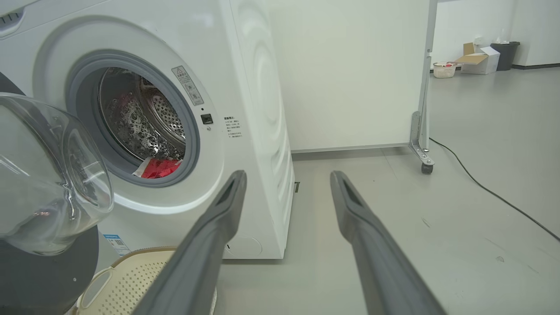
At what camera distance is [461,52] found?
2.321m

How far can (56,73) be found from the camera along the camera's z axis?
1.416 ft

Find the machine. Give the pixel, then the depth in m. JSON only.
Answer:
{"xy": [257, 110], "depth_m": 0.482}

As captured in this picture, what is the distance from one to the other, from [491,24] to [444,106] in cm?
154.2

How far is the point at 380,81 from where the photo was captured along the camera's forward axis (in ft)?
2.948

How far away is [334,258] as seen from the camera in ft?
2.130

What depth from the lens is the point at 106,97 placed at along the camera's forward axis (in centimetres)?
57.2

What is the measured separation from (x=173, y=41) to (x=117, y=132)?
1.276ft

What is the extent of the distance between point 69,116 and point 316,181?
33.41 inches

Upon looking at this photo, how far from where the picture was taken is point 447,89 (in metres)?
1.943

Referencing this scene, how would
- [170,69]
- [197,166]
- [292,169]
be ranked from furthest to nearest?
[292,169], [197,166], [170,69]

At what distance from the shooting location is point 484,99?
1.597 metres

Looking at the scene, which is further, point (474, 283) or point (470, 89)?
point (470, 89)

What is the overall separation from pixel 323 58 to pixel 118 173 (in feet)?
2.708

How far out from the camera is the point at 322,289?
0.570 metres

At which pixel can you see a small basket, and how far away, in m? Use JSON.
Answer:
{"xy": [444, 70], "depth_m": 2.311}

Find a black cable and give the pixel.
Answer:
[490,191]

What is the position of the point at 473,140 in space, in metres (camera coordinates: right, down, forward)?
(1.022, -0.182, 1.118)

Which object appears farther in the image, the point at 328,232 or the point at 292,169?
the point at 292,169

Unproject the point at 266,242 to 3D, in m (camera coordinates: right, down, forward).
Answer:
(-0.041, 0.192, 0.610)

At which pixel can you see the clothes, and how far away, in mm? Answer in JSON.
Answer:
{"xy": [158, 167], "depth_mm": 594}
